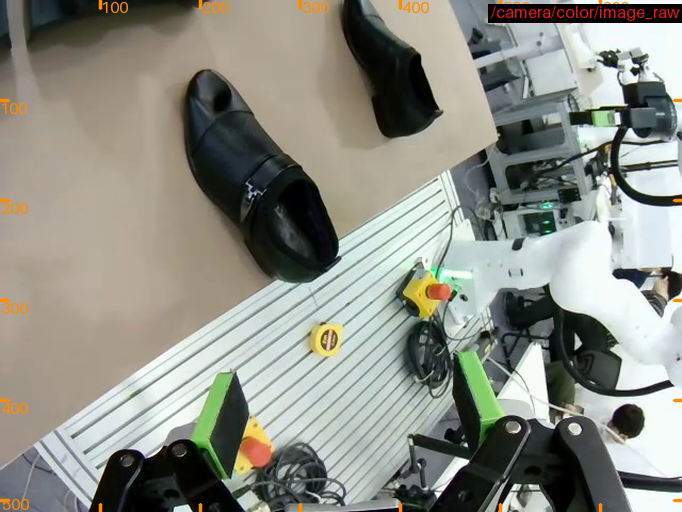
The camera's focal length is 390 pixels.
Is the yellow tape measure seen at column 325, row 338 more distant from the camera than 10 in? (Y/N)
Y
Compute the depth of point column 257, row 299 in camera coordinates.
~24.5 in
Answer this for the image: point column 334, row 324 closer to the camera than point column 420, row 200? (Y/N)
Y
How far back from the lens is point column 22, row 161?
~11.0 in
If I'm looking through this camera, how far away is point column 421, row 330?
~33.8 in
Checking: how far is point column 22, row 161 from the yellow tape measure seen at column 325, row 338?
~21.8 in
